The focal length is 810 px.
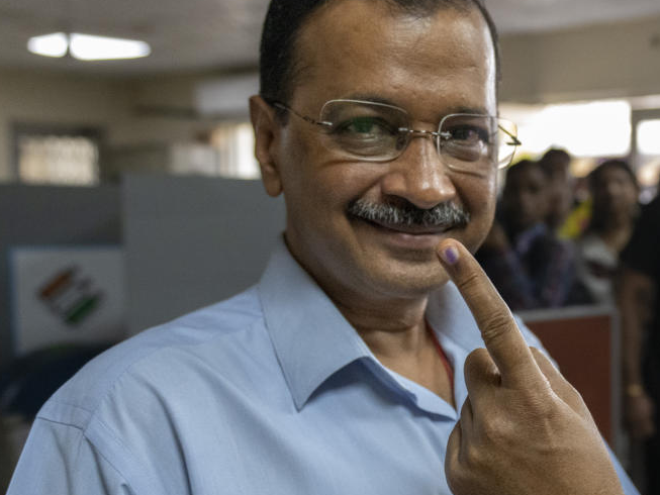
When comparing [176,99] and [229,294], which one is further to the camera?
[176,99]

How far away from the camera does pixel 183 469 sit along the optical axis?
0.69m

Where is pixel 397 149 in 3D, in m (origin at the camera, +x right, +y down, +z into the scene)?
(0.07, -0.10, 0.79)

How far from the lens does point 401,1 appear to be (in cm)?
79

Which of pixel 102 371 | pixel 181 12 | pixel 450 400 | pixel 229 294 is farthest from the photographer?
pixel 181 12

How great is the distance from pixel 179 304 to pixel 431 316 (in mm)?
663

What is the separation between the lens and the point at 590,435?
663 millimetres

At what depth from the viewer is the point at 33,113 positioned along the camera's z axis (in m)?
8.26

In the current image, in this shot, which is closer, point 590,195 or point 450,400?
point 450,400

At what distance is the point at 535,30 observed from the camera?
6167 millimetres

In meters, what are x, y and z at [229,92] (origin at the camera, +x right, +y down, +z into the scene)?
(-0.86, -1.34, 6.98)

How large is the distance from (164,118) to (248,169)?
3.49ft

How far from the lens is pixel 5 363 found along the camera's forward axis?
76.9 inches

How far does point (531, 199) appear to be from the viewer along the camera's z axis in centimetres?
260

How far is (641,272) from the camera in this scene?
251 cm

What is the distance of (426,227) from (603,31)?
574cm

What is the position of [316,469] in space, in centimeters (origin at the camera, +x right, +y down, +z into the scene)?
(-1, 20, 73)

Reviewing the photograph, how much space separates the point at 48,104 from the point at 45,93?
0.11m

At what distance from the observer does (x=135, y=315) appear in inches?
58.0

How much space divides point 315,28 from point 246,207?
0.81m

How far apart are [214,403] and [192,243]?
0.83 m

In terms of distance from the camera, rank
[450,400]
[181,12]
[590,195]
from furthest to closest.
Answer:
[181,12], [590,195], [450,400]
